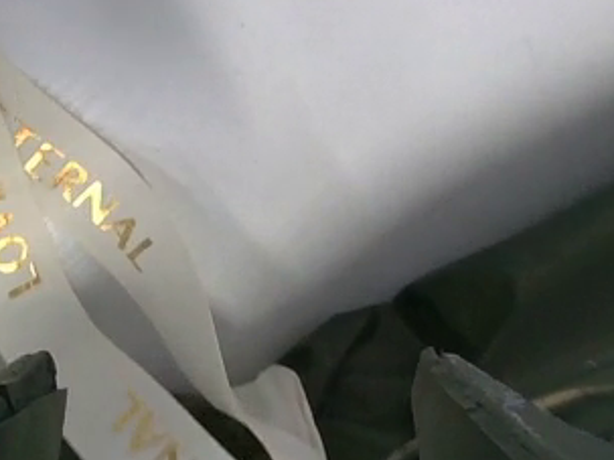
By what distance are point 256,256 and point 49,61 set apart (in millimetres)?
87

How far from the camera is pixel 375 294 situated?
273 mm

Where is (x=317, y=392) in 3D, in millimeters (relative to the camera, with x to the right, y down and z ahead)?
(3, 49, 235)

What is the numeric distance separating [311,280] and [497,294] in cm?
5.9

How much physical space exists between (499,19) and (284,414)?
0.437 feet

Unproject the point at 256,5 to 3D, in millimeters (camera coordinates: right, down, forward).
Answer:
(-13, -57, 208)

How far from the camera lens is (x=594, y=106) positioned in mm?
283

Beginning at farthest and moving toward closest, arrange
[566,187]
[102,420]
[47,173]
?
[566,187]
[47,173]
[102,420]

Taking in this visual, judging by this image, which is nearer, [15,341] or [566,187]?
[15,341]

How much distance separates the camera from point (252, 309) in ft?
0.826

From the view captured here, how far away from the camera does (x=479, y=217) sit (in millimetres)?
282

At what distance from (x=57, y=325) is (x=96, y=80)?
6.9 centimetres

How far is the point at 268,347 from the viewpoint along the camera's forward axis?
0.261 meters

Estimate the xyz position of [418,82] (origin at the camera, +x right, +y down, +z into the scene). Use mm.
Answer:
(33, -43, 244)

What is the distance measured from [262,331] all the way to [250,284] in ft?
0.059

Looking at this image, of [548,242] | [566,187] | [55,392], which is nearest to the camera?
[55,392]

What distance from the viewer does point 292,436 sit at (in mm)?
210

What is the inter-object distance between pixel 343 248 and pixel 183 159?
66 millimetres

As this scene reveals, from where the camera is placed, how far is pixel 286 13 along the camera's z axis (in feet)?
0.699

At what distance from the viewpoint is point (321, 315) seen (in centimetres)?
26.5

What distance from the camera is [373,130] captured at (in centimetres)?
24.6

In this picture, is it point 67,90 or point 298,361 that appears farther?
point 298,361
